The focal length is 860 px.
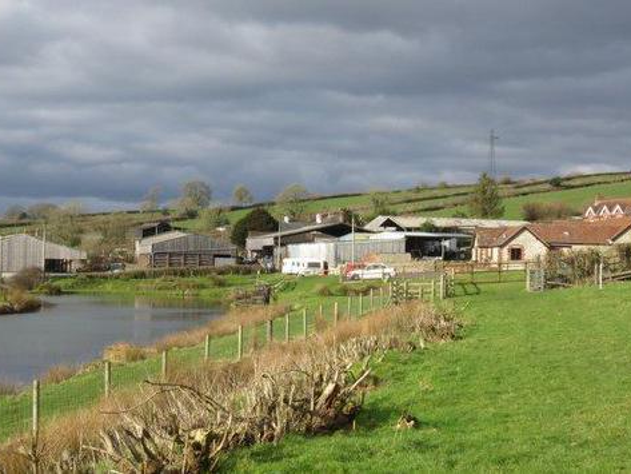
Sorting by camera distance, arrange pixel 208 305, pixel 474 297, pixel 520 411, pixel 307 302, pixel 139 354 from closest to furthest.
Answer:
pixel 520 411 → pixel 139 354 → pixel 474 297 → pixel 307 302 → pixel 208 305

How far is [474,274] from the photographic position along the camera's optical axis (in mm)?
57209

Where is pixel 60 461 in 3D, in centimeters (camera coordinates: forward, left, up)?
(1162, 342, -301)

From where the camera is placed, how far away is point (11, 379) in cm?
3159

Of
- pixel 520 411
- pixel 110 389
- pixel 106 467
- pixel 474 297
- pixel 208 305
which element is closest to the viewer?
pixel 106 467

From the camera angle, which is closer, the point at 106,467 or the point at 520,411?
the point at 106,467

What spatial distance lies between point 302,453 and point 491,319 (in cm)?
1803

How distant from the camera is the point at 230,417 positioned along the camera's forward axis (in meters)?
12.2

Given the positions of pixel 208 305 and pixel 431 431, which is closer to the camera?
pixel 431 431

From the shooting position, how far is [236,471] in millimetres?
11648

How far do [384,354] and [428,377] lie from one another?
3429 millimetres

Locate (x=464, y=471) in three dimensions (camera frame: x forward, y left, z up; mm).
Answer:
(10917, -1893, -2974)

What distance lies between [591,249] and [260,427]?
38.0m

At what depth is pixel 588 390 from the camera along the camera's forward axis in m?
15.2

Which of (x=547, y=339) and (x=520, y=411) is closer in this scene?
(x=520, y=411)

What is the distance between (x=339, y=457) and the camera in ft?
39.9

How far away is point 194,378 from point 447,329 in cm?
918

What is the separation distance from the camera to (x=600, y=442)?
11.6m

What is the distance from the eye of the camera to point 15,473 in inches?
457

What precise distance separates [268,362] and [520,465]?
9.96 metres

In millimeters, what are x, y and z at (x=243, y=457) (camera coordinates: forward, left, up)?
(12335, 1029, -3145)

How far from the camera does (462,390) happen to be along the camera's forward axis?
16668mm

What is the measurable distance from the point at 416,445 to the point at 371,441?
0.76 meters
